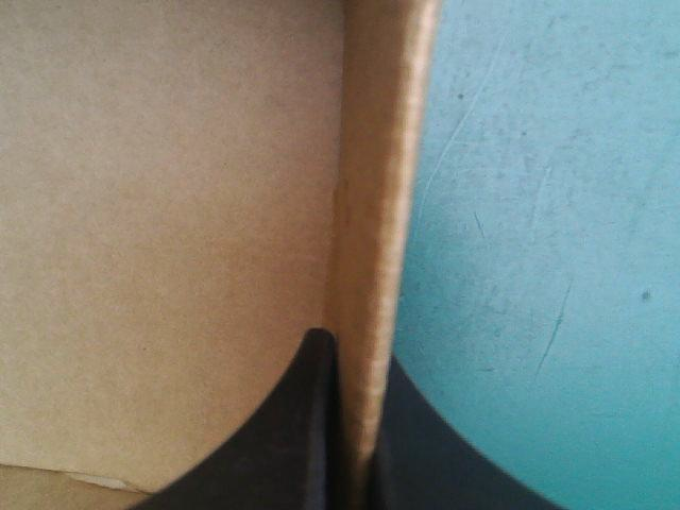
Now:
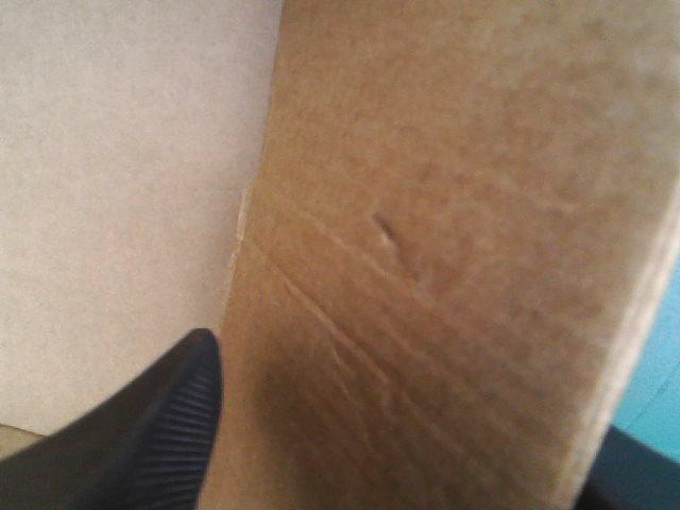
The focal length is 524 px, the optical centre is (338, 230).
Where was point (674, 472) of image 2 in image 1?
on the gripper
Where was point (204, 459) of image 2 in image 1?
on the gripper
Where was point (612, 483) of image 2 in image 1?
on the gripper
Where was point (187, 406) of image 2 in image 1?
on the gripper
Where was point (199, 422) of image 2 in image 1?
on the gripper
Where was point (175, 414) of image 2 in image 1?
on the gripper
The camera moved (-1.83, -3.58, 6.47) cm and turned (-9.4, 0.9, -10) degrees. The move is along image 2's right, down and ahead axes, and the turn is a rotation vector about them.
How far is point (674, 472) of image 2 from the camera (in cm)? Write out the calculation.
Same point in image 1: it moves with the camera, so can't triangulate
Estimated depth ≈ 6.9 cm
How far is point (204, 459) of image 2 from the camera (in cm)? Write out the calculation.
Same point in image 1: it moves with the camera, so can't triangulate
Estimated depth ≈ 10.9 cm
